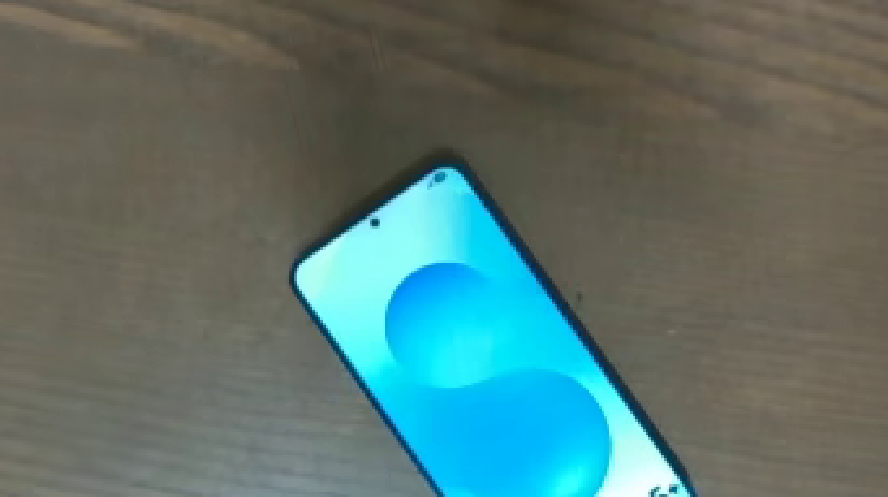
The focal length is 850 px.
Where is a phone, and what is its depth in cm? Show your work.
Pixel: (485, 376)
Edges: (406, 451), (580, 327)
Size in pixels = √((580 - 406)² + (451 - 327)²) = 214 px
Actual size ≈ 7.5 cm
Distance from the camera = focal length × actual size / size in pixels = 850 × 7.5 / 214 = 29.8 cm
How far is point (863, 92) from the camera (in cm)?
32.9
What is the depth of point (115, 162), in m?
0.306
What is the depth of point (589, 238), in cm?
31.6
